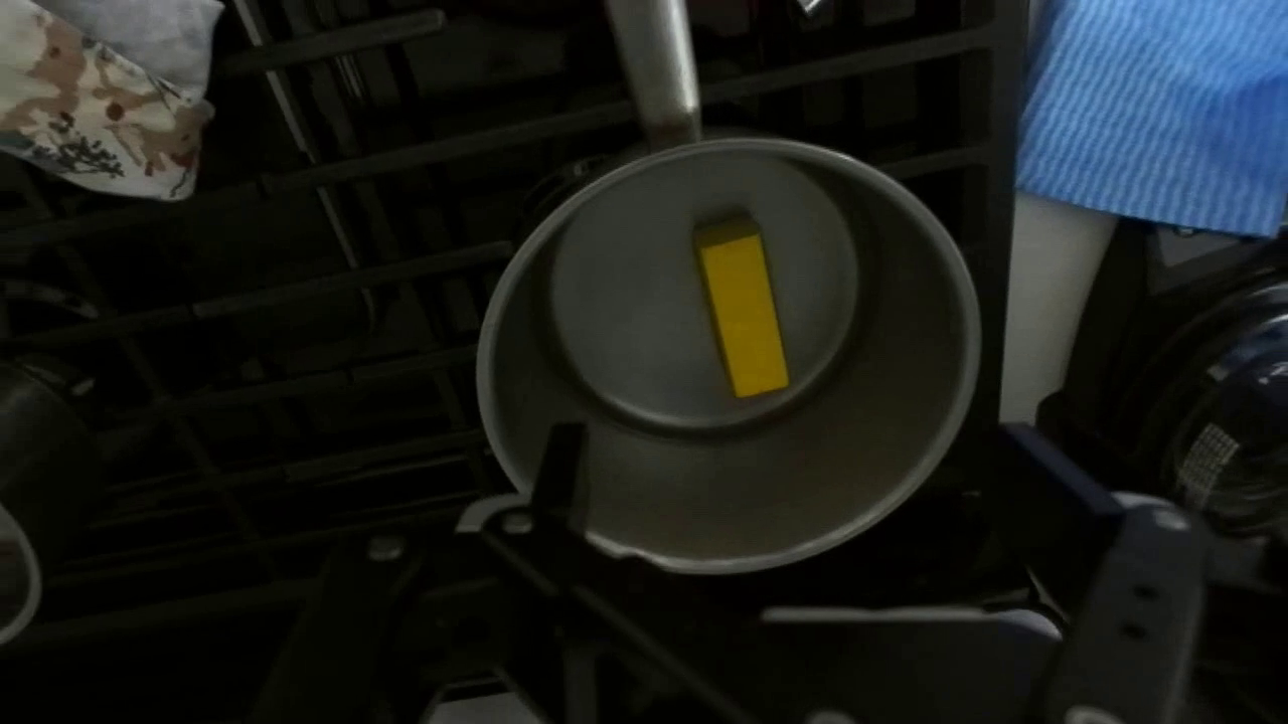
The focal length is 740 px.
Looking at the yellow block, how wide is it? ~1.1 inches.
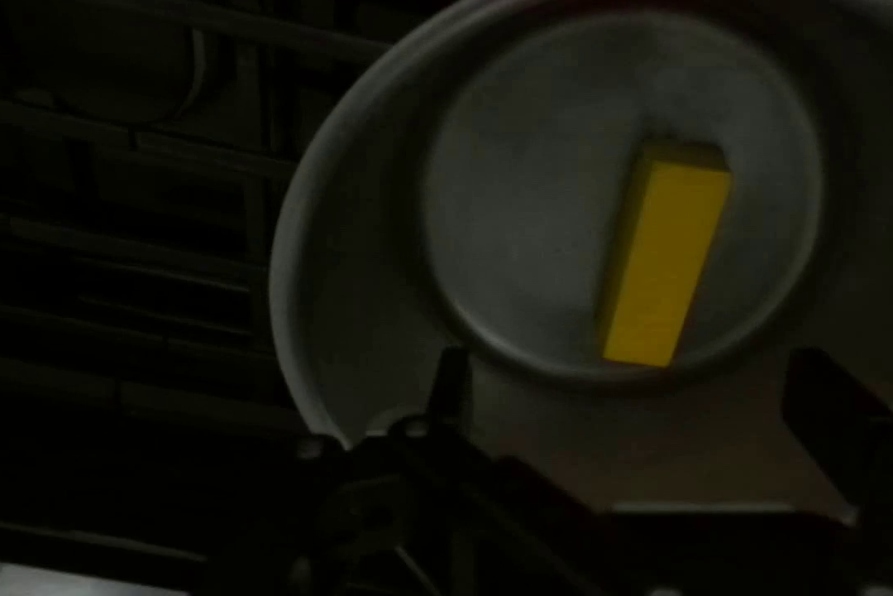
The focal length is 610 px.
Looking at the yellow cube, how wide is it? ~1.4 inches.
